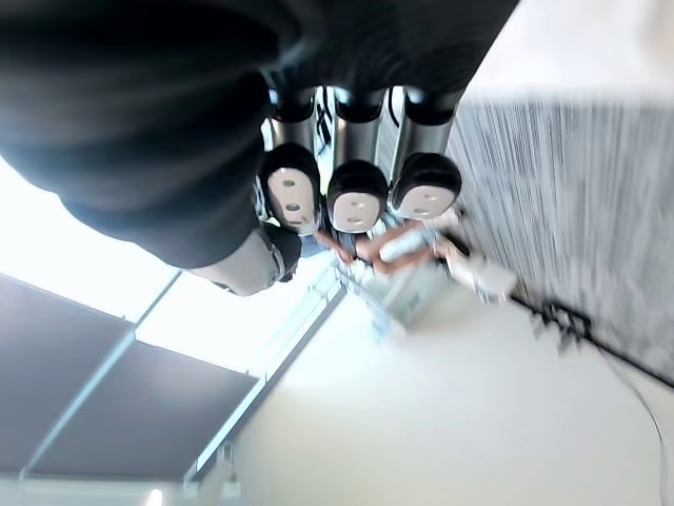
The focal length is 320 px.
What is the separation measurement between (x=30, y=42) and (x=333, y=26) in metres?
0.091

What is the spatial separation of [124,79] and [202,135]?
30 millimetres

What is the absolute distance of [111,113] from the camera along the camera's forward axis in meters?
0.097

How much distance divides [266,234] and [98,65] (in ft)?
0.411

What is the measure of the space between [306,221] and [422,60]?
9.8cm

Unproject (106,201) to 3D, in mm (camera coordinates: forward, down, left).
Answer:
(125, -25, 87)

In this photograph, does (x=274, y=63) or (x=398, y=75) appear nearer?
(x=274, y=63)

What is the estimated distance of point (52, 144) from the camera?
102mm

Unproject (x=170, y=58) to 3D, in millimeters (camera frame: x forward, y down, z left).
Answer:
(92, -60, 46)

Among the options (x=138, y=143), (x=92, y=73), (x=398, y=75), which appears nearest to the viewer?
(x=92, y=73)

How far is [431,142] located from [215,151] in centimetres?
9.7

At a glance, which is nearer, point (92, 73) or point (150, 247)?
point (92, 73)

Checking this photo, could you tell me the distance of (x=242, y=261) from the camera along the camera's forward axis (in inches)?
7.89

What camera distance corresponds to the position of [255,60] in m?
0.106

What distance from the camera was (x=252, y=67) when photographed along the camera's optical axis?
10.8cm

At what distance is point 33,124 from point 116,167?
24 mm

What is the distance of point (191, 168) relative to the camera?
0.407 feet

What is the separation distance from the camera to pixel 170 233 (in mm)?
149

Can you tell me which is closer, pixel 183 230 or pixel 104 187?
pixel 104 187

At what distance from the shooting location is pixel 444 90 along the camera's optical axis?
0.145 metres

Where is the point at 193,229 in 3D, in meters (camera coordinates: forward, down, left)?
(0.152, -0.017, 0.064)

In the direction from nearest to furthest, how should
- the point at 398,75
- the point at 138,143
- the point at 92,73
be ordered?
the point at 92,73 < the point at 138,143 < the point at 398,75

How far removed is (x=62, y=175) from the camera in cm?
11.2
